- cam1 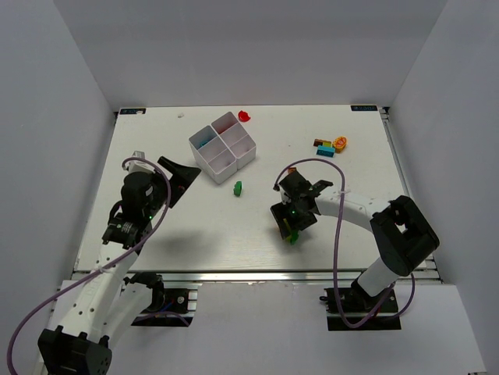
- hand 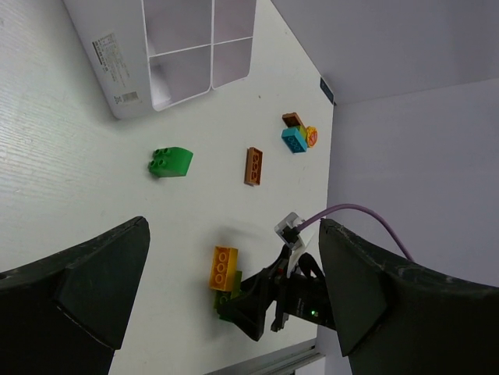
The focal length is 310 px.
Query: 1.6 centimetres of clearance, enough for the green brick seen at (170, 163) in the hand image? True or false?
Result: False
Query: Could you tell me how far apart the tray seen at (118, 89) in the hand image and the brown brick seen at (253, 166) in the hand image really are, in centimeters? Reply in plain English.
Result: Best guess: 28.4 centimetres.
